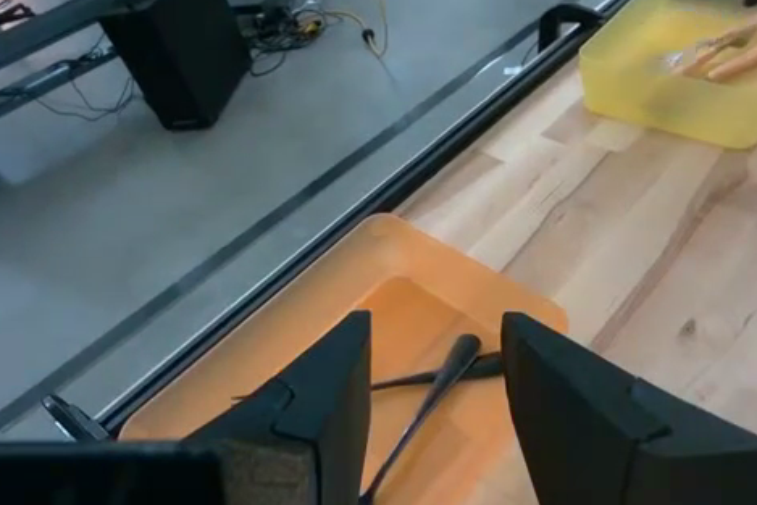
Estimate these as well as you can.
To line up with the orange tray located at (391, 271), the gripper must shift left.
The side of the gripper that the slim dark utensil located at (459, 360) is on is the right.
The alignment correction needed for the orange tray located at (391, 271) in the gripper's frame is 0.01 meters to the left and 0.13 meters down.
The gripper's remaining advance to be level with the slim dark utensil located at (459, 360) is 0.24 meters.
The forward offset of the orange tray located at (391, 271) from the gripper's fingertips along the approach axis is 0.33 meters.
